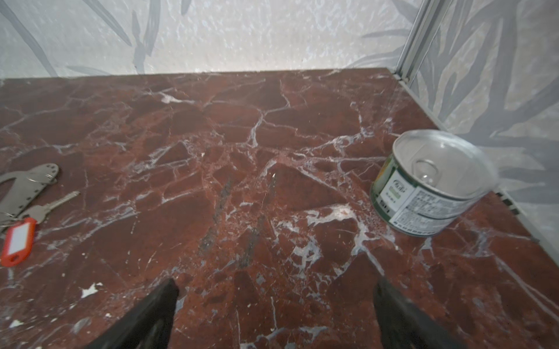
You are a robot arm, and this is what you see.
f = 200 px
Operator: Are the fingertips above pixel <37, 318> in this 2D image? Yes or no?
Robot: Yes.
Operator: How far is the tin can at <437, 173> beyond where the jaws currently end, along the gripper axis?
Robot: Around 3.2 in to go.
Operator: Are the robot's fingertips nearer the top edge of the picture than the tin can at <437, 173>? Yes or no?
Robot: No.
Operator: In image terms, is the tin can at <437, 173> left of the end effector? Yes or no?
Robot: no
